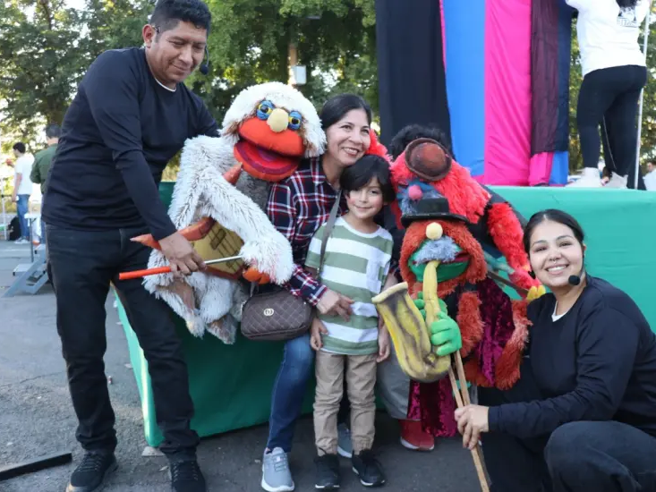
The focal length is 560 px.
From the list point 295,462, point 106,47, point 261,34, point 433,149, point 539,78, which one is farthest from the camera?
point 106,47

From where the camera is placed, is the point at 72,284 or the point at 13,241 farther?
the point at 13,241

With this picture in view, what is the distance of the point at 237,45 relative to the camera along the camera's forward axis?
442 inches

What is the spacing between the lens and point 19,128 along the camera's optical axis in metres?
18.2

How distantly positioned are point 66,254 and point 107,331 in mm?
2797

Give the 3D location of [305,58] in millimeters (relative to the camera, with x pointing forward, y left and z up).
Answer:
(12808, 510, 4296)

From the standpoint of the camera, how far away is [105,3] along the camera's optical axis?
1572cm

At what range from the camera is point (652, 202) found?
9.85 ft

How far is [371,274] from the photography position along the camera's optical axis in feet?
6.76

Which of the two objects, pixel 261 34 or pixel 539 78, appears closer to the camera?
pixel 539 78

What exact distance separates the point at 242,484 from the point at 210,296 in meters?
0.74

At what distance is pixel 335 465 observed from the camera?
6.91 ft

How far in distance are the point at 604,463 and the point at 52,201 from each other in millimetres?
1867

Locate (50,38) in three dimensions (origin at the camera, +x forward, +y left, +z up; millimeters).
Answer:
(15513, 7634, 5704)

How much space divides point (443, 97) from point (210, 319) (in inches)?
119

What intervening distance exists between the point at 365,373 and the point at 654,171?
1204 cm

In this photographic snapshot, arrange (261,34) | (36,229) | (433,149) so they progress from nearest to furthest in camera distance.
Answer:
(433,149) → (36,229) → (261,34)

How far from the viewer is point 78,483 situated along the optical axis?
203 cm

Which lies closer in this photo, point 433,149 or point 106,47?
point 433,149

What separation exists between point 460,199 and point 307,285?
1.98 ft

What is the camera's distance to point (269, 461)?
209 cm

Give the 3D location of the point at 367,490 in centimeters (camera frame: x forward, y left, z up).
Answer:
(209, -15, -92)

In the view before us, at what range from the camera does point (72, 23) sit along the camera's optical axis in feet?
51.1
